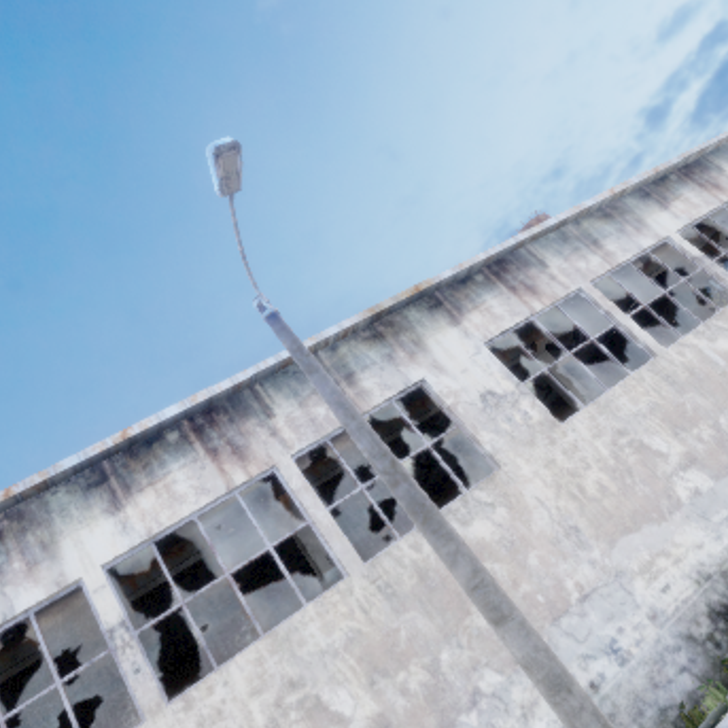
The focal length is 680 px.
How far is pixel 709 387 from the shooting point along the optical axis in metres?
17.4

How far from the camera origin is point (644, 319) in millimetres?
33968

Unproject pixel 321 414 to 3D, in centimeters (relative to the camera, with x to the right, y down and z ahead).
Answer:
(-97, 104, 1518)

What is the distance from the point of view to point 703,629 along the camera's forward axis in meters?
14.0

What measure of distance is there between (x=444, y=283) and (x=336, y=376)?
412cm

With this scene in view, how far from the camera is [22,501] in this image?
1304 centimetres

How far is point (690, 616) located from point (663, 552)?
1200 millimetres

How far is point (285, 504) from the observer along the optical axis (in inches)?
658

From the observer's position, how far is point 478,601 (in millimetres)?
8975

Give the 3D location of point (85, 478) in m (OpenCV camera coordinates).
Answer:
(-5.50, 2.19, 13.51)

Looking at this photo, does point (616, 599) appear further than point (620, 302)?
No

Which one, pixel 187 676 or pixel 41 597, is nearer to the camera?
pixel 41 597

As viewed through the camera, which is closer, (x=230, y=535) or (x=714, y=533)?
(x=714, y=533)

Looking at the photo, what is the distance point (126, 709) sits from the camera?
27.8 meters

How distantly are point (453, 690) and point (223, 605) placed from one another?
1718cm

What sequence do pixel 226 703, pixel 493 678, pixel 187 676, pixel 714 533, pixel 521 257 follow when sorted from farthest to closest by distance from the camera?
pixel 187 676
pixel 521 257
pixel 714 533
pixel 493 678
pixel 226 703

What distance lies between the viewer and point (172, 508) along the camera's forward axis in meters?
13.5

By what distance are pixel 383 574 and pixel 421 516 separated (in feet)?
15.0

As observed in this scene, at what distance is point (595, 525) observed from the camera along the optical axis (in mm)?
14834

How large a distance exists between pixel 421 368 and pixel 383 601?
536cm

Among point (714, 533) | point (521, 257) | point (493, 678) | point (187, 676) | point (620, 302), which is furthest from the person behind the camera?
point (620, 302)

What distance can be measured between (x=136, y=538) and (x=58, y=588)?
1.52 meters

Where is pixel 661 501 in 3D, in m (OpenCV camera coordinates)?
(6.31, 2.84, 15.40)
